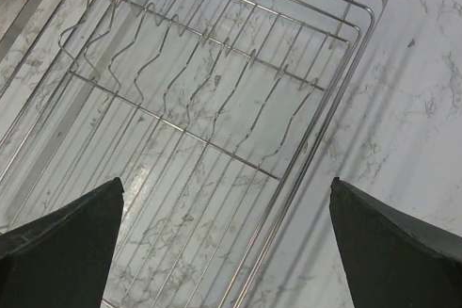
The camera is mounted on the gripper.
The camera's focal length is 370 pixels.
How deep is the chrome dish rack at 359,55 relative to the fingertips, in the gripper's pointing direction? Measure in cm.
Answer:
20.4 cm
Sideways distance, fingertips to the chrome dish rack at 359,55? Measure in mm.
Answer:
right: 125 mm
